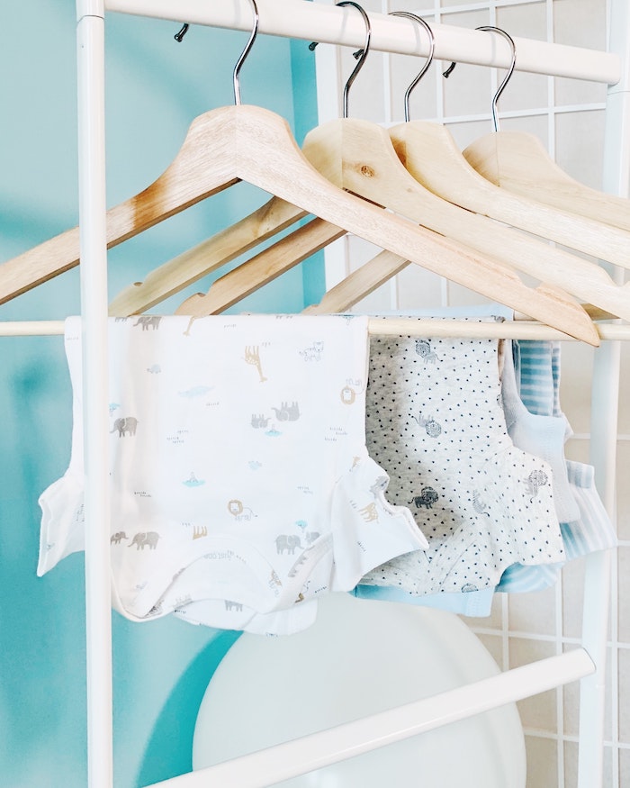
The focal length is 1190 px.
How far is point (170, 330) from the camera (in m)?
0.795
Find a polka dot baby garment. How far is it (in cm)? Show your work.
Pixel: (455, 466)
Edge pixels: (414, 339), (493, 585)
Span in pixels = √((493 - 414)² + (585 - 339)²) = 258 px
Real span ≈ 18.9 cm
Distance = focal length · real span / span in pixels = 1190 · 18.9 / 258 = 87.2 cm
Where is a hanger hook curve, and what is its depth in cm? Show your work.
Pixel: (428, 56)
Edge pixels: (408, 122), (418, 16)
Span in pixels = √((418 - 408)² + (122 - 16)²) = 106 px
Real span ≈ 7.8 cm
Distance = focal length · real span / span in pixels = 1190 · 7.8 / 106 = 87.6 cm
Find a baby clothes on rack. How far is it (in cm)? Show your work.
Pixel: (232, 469)
Edge pixels: (73, 399), (421, 547)
Span in pixels = √((421 - 73)² + (547 - 399)²) = 378 px
Real span ≈ 25.9 cm
Distance = focal length · real span / span in pixels = 1190 · 25.9 / 378 = 81.5 cm
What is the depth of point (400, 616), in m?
1.130
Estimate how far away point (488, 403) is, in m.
0.854
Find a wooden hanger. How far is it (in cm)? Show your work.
Pixel: (311, 192)
Edge pixels: (182, 149), (592, 336)
Span in pixels = √((592 - 182)² + (336 - 149)²) = 451 px
Real span ≈ 30.2 cm
Distance = focal length · real span / span in pixels = 1190 · 30.2 / 451 = 79.7 cm
